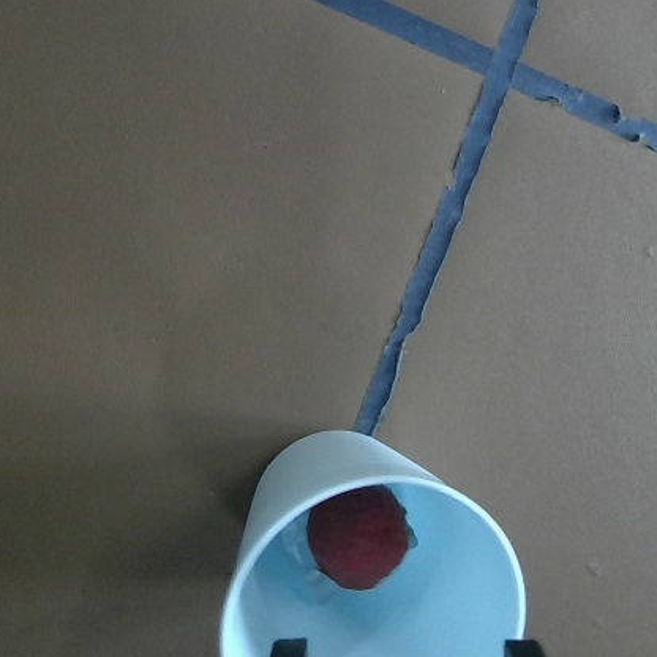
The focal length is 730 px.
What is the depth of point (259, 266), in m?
0.255
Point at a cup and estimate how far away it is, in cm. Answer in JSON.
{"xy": [452, 602], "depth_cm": 22.1}
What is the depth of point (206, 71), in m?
0.247
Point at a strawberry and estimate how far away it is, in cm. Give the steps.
Position in the image: (360, 536)
Edge pixels: (315, 557), (405, 521)
Apparent span = sqrt((405 - 315)^2 + (557 - 521)^2) = 97 px
True span: about 3.1 cm
Distance = focal length * true span / apparent span = 730 * 3.1 / 97 = 23.3 cm
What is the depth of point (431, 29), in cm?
25.9
